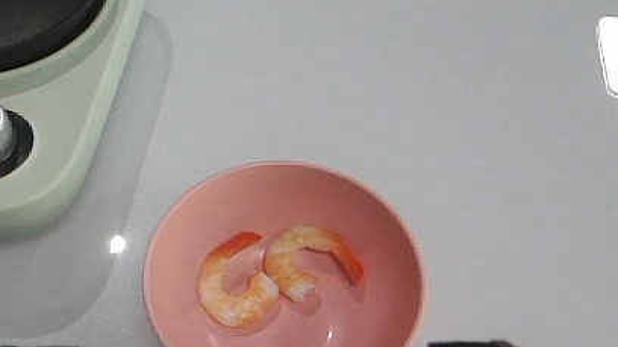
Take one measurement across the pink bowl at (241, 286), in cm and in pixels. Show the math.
Real span ≈ 13.2 cm
Opposite edges: (144, 286), (423, 286)
Span in the image = 423 - 144 = 279 px
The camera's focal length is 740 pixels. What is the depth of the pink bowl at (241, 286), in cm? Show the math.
Depth = focal length × real span / span in the image = 740 × 13.2 / 279 = 35.0 cm
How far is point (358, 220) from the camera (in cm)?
39.5
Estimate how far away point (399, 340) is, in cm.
34.3
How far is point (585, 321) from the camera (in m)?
0.406
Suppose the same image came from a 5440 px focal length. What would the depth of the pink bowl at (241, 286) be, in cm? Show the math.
Depth = focal length × real span / span in the image = 5440 × 13.2 / 279 = 257.4 cm
